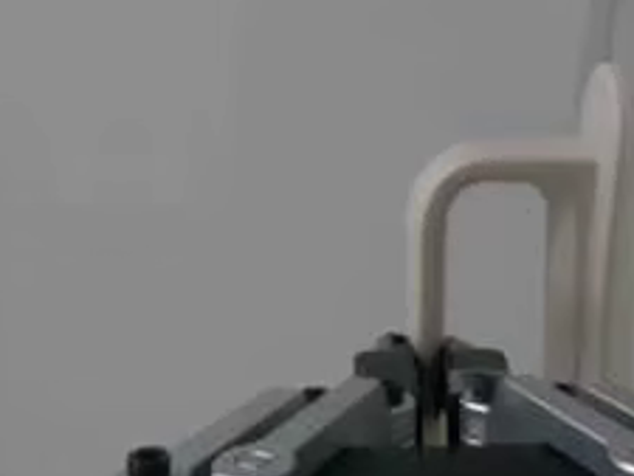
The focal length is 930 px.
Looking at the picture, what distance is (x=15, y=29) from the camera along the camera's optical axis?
58.7cm

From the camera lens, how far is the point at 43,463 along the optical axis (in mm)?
683

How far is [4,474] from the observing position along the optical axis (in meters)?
0.691

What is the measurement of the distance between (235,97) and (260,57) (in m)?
0.030

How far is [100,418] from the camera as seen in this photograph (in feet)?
2.179

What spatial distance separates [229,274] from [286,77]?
13.6 centimetres

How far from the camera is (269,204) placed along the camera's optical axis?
0.593 metres

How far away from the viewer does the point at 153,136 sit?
0.593 meters

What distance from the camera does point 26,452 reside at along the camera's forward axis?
68.2 centimetres

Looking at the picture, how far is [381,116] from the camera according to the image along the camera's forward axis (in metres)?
0.562

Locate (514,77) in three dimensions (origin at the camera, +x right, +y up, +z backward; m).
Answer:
(0.118, 0.096, -0.541)

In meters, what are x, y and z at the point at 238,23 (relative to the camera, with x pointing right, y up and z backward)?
(-0.048, 0.131, -0.560)

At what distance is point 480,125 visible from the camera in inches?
21.81

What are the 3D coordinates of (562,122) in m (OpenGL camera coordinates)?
(0.148, 0.069, -0.544)

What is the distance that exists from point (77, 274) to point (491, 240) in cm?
27.4
